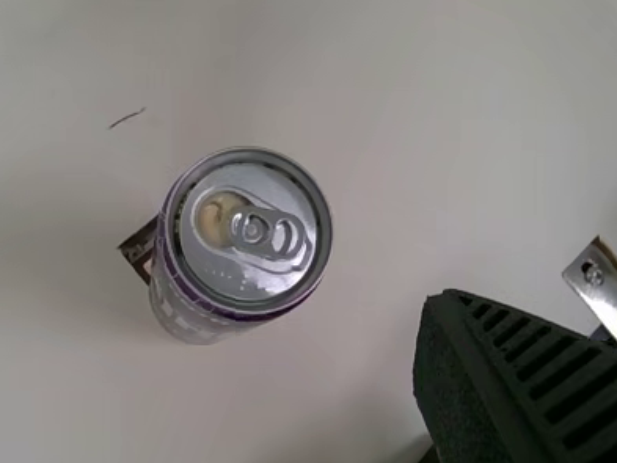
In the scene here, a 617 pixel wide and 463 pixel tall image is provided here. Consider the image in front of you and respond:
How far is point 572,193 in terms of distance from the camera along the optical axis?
1.362ft

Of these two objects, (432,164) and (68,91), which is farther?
(432,164)

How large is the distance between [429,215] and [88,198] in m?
0.202

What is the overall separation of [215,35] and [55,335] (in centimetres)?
19.9

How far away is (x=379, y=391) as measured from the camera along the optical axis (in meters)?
0.352

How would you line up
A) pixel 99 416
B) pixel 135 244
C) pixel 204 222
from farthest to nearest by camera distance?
pixel 135 244 > pixel 99 416 > pixel 204 222

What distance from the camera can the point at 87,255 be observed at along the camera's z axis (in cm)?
32.3

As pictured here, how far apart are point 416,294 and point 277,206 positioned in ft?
0.636

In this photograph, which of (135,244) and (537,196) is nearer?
(135,244)

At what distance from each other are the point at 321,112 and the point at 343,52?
4.3cm

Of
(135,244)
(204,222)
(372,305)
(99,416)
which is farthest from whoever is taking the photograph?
(372,305)

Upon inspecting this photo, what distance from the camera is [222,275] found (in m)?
0.190

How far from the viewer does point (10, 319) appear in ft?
1.000

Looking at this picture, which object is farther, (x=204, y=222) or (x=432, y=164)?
(x=432, y=164)

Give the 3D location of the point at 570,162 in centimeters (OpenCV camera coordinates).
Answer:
(16.8, -4.4, 41.9)

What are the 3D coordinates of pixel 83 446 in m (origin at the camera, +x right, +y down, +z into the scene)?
(-0.116, 0.112, 0.302)

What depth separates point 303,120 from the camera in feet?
1.227

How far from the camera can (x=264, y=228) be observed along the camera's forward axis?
0.195 meters

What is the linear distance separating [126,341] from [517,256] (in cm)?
24.2

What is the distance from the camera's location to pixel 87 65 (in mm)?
344

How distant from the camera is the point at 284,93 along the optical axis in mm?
374

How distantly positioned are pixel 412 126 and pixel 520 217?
0.089m

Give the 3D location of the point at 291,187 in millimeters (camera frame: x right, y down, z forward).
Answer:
(-6, -14, 200)
